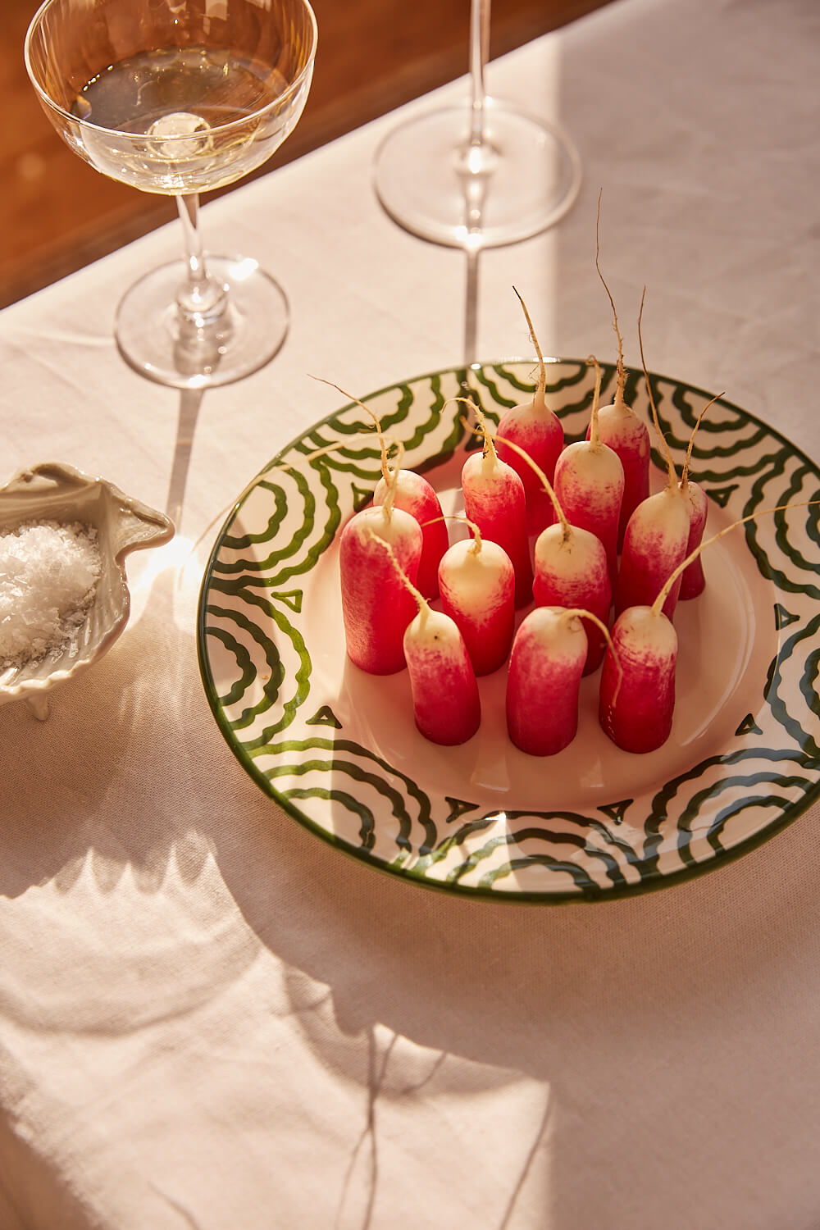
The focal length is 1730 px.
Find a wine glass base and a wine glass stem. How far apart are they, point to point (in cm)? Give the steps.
Wine glass base: pixel (477, 175), depth ≈ 72.2 cm
Wine glass stem: pixel (197, 280), depth ≈ 66.3 cm
Gap across the image ≈ 12.3 cm
Depth gap = 72.2 - 66.3 = 5.9 cm
Total distance = √(gap across the image² + depth gap²) = √(12.3² + 5.9²) = 13.6 cm
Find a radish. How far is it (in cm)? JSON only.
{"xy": [623, 425], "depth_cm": 55.1}
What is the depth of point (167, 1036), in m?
0.51
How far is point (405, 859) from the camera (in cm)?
50.2
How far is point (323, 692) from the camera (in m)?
0.55
